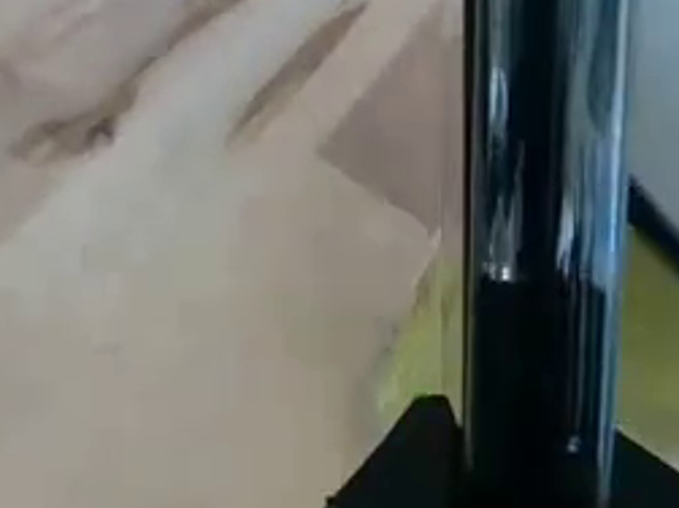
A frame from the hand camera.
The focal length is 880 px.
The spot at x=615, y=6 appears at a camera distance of 6.5 cm.
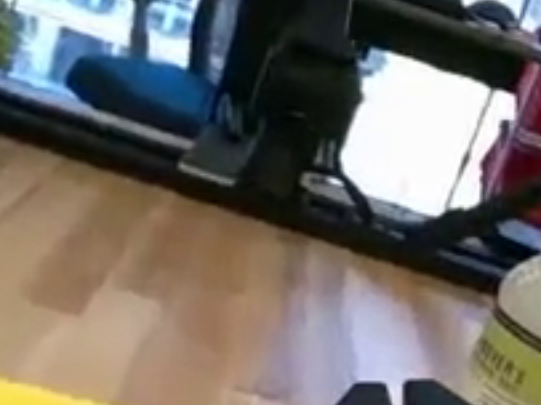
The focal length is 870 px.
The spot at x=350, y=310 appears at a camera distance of 67.0 cm.
